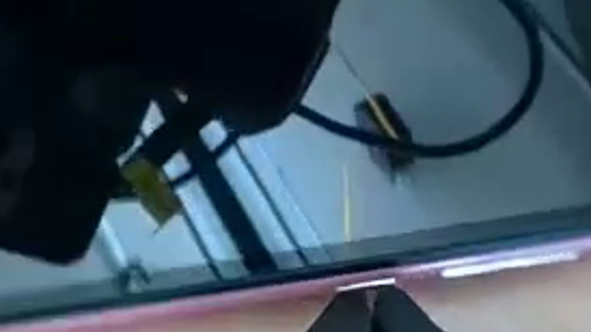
The spot at pixel x=18, y=192 is at a depth of 0.116 m.
The spot at pixel x=374, y=3 has a depth from the camera of 0.125 m.
distance from the spot at pixel x=210, y=89 to the spot at pixel x=374, y=3 is roughly 0.033 m
Looking through the camera, the spot at pixel x=242, y=292 is about 0.103 m away.
